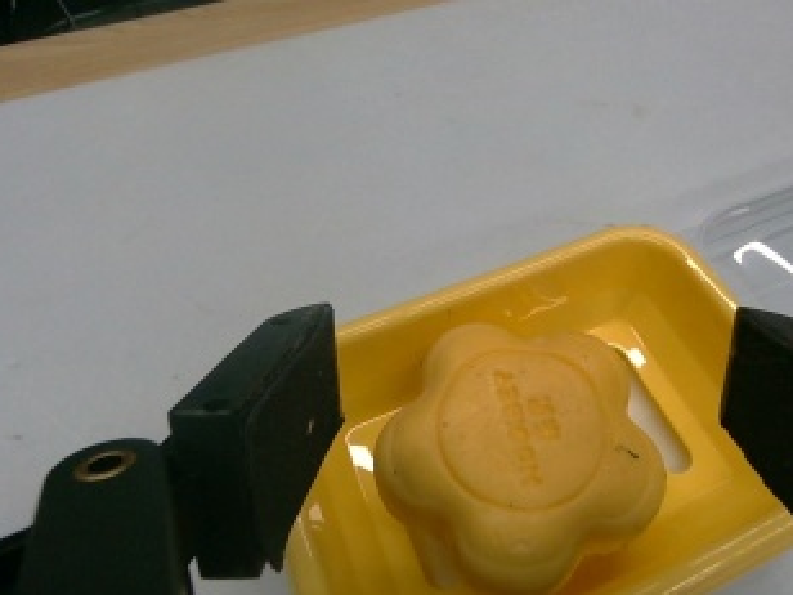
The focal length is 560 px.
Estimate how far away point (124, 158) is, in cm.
23.3
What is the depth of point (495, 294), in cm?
15.6
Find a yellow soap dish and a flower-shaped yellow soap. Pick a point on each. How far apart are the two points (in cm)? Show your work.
Yellow soap dish: at (621, 287), depth ≈ 17.4 cm
Flower-shaped yellow soap: at (518, 470), depth ≈ 11.6 cm
Difference across the image ≈ 5.4 cm
Depth difference = 17.4 - 11.6 = 5.8 cm
Distance = √(difference across the image² + depth difference²) = √(5.4² + 5.8²) = 7.9 cm
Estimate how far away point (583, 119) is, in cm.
25.0
